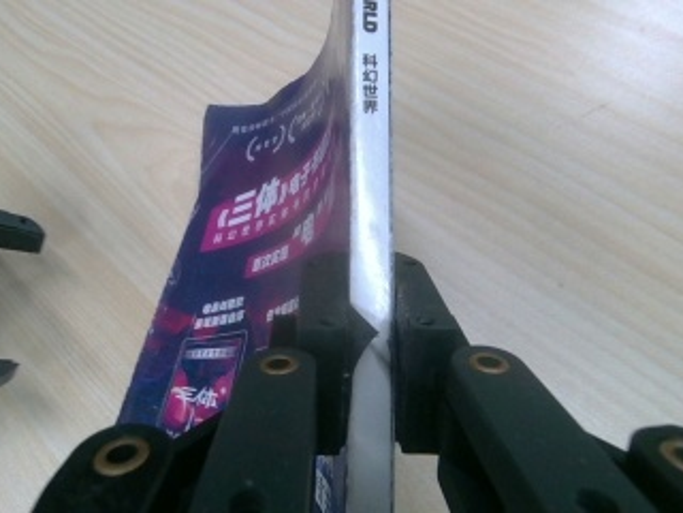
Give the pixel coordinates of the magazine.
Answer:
(291, 204)

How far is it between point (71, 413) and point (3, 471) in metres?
0.040

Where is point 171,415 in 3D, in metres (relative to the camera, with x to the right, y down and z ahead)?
(-0.070, 0.065, 0.186)

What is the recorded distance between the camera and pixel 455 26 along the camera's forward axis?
28.0 cm

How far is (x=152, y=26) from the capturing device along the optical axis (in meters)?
0.311

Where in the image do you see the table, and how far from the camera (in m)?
(556, 161), 0.239 m

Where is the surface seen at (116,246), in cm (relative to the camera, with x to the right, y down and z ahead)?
(-12.4, -0.5, 24.8)

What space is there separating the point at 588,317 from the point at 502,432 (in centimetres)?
17.3

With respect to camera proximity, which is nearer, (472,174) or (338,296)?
(338,296)

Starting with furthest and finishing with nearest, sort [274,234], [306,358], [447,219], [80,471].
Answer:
[447,219] > [274,234] > [306,358] > [80,471]

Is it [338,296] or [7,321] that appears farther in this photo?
[7,321]

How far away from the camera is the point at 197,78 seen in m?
0.288

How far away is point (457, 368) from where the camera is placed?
2.82 inches

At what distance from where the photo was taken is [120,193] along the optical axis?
10.28 inches

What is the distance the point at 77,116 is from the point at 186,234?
5.07 inches

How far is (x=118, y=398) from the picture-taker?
0.708ft

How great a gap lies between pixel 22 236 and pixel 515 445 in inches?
9.86

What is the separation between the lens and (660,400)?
192 mm

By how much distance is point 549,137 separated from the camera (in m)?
0.245
